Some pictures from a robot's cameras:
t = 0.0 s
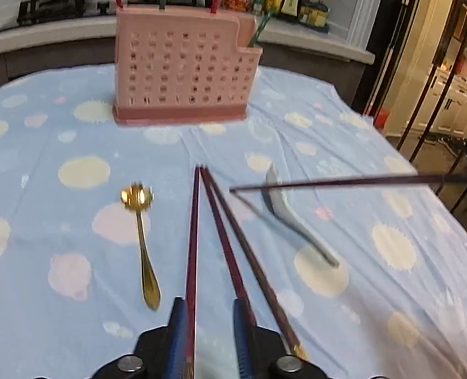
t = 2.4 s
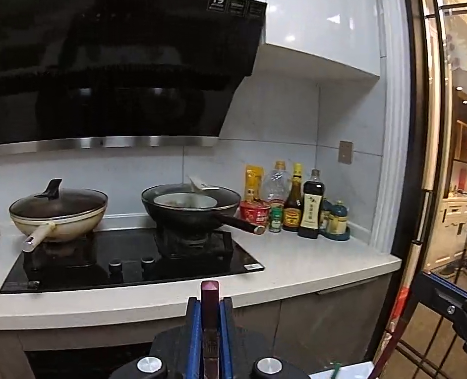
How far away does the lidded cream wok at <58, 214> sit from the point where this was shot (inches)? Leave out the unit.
29.0
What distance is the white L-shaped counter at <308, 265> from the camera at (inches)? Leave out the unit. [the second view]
36.5
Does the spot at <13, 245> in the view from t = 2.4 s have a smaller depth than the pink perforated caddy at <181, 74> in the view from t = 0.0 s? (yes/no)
No.
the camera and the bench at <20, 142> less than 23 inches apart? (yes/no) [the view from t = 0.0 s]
Yes.
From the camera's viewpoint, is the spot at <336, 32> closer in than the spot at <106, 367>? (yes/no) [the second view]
No.
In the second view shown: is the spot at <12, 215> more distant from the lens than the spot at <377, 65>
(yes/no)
No.
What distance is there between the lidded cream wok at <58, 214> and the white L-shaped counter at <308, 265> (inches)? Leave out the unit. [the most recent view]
30.1
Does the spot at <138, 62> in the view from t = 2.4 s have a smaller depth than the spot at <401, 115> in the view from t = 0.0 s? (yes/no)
Yes.
